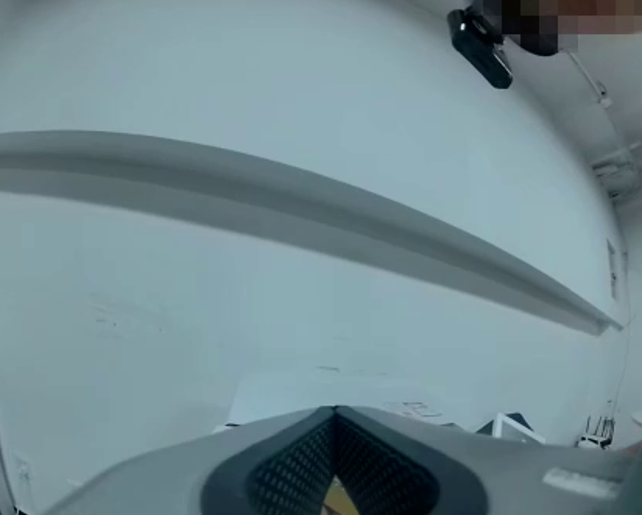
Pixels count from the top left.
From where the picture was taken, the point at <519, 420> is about 71.0 cm away.
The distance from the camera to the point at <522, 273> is 90.1 cm.
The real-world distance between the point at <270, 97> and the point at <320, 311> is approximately 64.6 cm.
